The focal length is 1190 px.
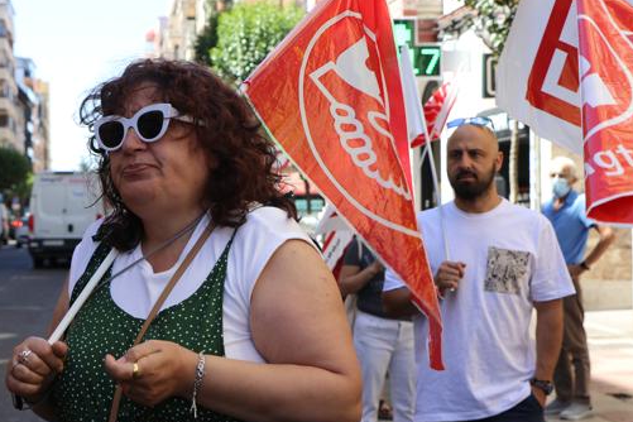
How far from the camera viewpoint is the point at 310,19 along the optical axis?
4.17 m

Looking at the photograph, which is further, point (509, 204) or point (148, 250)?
point (509, 204)

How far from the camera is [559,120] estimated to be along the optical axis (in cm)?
457

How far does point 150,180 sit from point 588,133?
1797 mm

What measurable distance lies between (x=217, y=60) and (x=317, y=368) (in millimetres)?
41575

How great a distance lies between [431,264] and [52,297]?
1737 cm

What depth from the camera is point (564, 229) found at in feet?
28.0

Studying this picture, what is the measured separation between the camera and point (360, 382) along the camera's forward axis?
232 cm

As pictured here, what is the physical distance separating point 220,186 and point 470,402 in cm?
217

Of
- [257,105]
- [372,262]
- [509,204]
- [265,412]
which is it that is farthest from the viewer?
[372,262]

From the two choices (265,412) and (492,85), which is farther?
(492,85)

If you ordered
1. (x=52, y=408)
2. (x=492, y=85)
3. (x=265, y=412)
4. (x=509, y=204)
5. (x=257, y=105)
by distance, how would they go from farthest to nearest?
(x=492, y=85), (x=509, y=204), (x=257, y=105), (x=52, y=408), (x=265, y=412)

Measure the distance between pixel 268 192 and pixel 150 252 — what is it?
0.29 metres

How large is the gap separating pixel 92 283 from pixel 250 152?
444 mm

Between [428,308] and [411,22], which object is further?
[411,22]

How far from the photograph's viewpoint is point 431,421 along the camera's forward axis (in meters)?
4.45

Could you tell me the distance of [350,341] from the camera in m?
2.34

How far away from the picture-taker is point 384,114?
4.12 m

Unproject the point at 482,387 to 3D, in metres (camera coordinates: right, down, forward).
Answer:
(0.62, 0.66, 4.43)

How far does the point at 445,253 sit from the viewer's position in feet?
15.1

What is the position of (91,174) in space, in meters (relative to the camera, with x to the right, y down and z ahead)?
(-0.59, -0.09, 3.11)

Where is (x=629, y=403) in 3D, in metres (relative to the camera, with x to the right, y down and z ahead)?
(2.33, 1.43, 8.88)

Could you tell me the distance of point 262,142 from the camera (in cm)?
268
